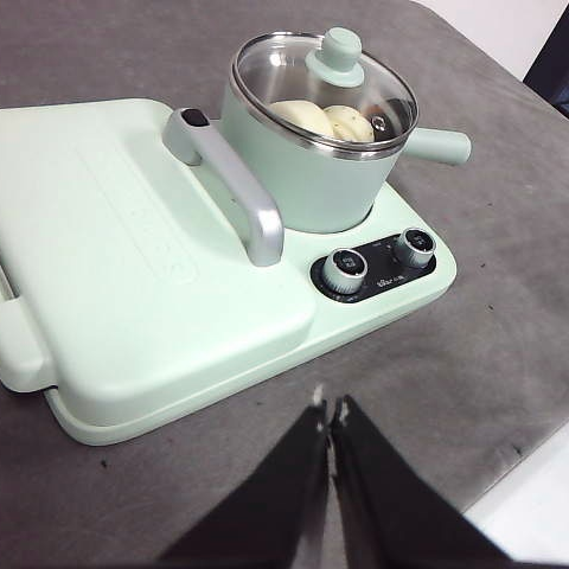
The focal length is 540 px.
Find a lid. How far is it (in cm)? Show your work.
Position in the image: (325, 71)
Edges: (248, 42), (407, 135)
Apparent size = sqrt((407 - 248)**2 + (135 - 42)**2) = 184 px
Real size ~ 15.3 cm
Depth = focal length * real size / apparent size = 540 * 15.3 / 184 = 44.9 cm
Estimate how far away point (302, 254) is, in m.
0.44
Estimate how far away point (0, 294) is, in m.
0.31
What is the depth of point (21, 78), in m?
0.55
